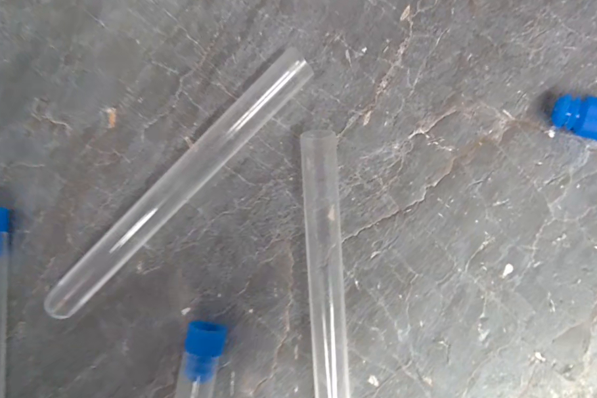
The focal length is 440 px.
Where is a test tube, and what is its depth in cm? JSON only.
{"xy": [274, 88], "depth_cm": 18.7}
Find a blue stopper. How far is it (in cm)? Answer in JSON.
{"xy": [585, 117], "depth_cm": 17.3}
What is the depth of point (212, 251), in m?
0.194
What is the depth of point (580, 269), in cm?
18.2
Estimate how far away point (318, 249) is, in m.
0.190
